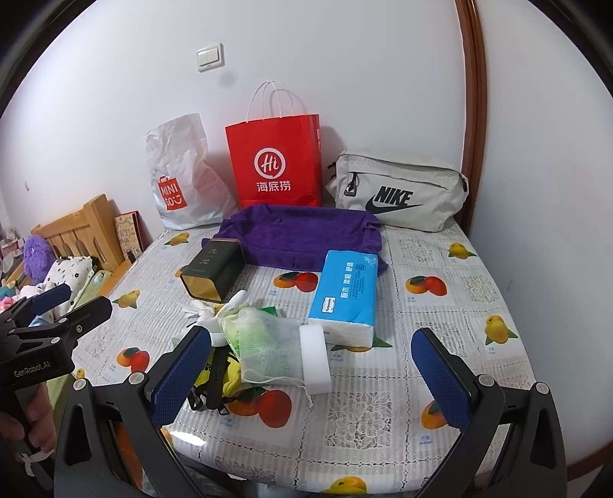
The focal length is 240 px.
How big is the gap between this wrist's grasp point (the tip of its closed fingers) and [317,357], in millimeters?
149

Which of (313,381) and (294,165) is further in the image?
(294,165)

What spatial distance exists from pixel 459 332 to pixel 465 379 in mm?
318

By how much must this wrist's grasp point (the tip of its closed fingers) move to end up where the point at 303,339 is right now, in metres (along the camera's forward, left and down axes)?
(0.147, 0.011, 0.060)

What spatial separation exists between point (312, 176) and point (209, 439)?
1.939 feet

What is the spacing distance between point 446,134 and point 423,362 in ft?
2.496

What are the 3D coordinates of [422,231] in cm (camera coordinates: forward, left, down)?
(56.3, -28.8, -7.6)

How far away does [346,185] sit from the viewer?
1.961ft

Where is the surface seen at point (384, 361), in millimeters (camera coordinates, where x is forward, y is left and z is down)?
(296, -101, 140)

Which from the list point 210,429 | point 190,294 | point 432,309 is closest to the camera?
point 210,429

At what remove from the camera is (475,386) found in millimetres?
60

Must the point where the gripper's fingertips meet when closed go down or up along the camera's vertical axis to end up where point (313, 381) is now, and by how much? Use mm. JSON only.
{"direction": "down", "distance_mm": 98}

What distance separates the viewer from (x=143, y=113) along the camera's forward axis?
1.878 feet

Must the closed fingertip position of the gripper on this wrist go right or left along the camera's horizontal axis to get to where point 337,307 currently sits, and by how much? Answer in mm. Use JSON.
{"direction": "right", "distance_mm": 33}

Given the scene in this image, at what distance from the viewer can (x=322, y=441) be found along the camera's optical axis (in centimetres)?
21.4

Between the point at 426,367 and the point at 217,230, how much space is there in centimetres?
64.3

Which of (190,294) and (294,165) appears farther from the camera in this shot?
(294,165)

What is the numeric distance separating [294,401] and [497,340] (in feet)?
1.088

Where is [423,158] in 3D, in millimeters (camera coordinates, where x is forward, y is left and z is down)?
(525, -293, -266)

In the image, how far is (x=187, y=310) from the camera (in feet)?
1.282

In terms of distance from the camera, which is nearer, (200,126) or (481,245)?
(200,126)

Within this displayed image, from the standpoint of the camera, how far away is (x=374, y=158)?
1.793 ft

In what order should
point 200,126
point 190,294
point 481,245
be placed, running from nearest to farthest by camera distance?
1. point 190,294
2. point 200,126
3. point 481,245

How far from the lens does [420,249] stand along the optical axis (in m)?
0.497

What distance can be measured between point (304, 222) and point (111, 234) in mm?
925

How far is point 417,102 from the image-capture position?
1.760 ft

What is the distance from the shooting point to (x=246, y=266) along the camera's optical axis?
487mm
